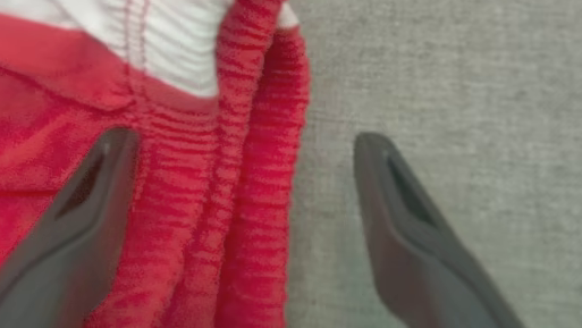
Between the spot at pixel x=179, y=199 and the spot at pixel x=567, y=19, which is nearer the lens? Answer in a sentence.
Answer:
Of the spot at pixel x=567, y=19 and the spot at pixel x=179, y=199, the lower depth value goes to the spot at pixel x=179, y=199.
Quick check: how far is the spot at pixel x=332, y=120 from the spot at pixel x=567, y=19? Answer in a sentence.
Answer:
A straight line from the spot at pixel x=332, y=120 to the spot at pixel x=567, y=19 would be 6.0 cm long.
depth from camera for the spot at pixel x=338, y=266
Answer in a sentence.
Answer:
The spot at pixel x=338, y=266 lies at roughly 11.7 cm from the camera.
What is the depth value of the spot at pixel x=521, y=90? Answer in a sentence.
Answer:
The z-distance from the camera to the spot at pixel x=521, y=90 is 12.5 cm.
